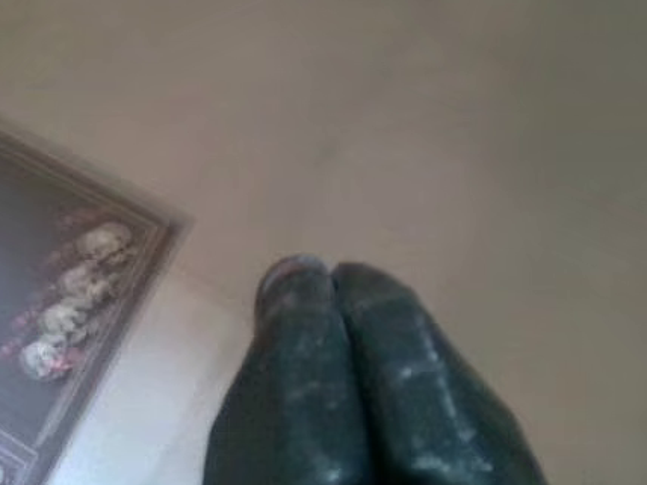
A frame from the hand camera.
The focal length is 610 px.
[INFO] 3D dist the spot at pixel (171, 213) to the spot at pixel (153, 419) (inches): 9.1
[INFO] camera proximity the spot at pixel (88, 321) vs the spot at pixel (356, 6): spot at pixel (88, 321)
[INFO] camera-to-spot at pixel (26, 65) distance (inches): 30.2
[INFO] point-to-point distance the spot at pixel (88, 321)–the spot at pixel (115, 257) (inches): 3.1
